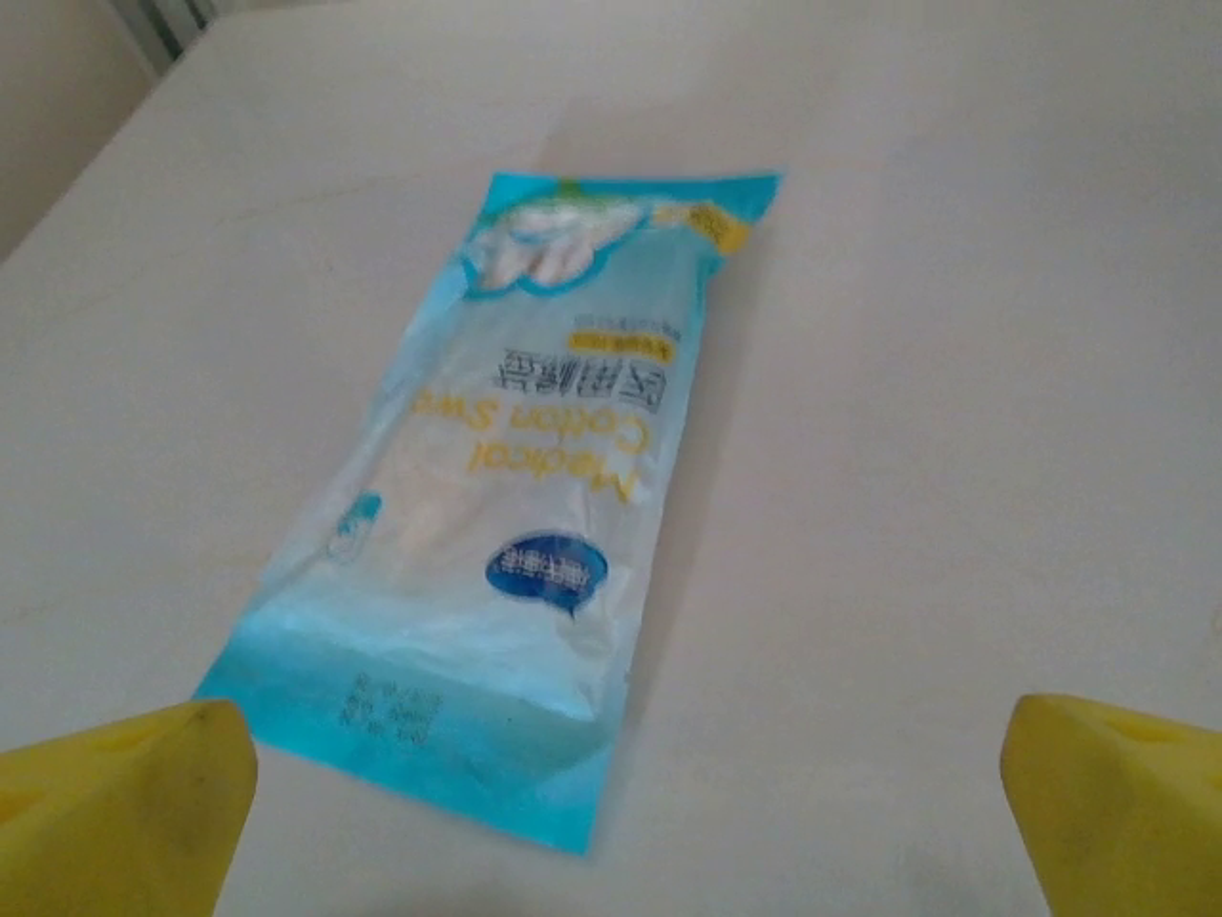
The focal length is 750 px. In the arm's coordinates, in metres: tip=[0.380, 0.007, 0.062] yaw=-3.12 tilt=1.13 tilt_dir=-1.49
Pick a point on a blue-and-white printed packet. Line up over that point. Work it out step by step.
Blue-and-white printed packet: at (526, 497)
Where the gripper would land: (662, 833)
Gap right in the picture ≈ -0.028 m
Gap up in the picture ≈ 0.070 m
Picture right, in the arm's axes = (cos(yaw), sin(yaw)) = (cos(-3.12), sin(-3.12)) = (-1.000, -0.022)
Picture up, in the arm's axes = (-sin(yaw), cos(yaw)) = (0.022, -1.000)
Move = gap right * picture right + gap up * picture up = -0.028 * (-1.000, -0.022) + 0.070 * (0.022, -1.000) = (0.030, -0.069) m
Goal = tip + move = (0.380, 0.007) + (0.030, -0.069) = (0.410, -0.062) m
Distance to move = sqrt(0.030^2 + (-0.069)^2) = 0.075 m
Lined up to begin with (within 0.02 m)? 0.075 >= 0.02, so no
